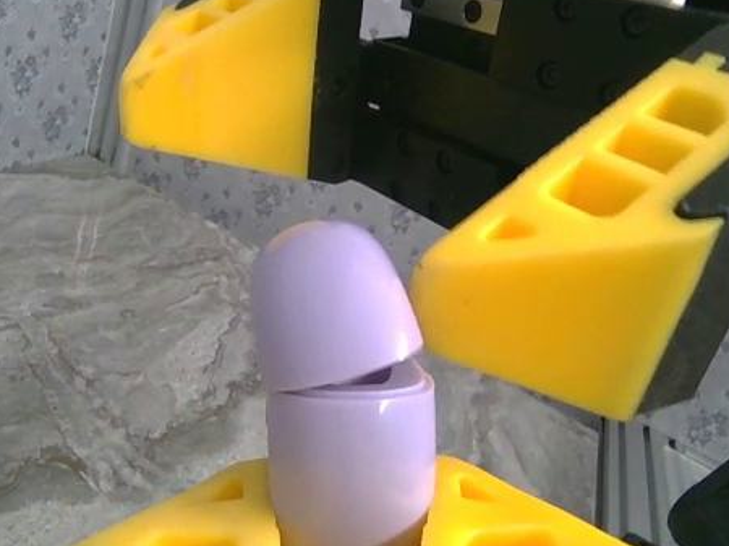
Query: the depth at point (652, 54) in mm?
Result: 129
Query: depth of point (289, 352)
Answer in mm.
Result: 71
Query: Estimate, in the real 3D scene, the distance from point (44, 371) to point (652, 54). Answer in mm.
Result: 460
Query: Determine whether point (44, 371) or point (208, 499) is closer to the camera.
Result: point (208, 499)
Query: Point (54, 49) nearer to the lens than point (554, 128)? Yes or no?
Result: No
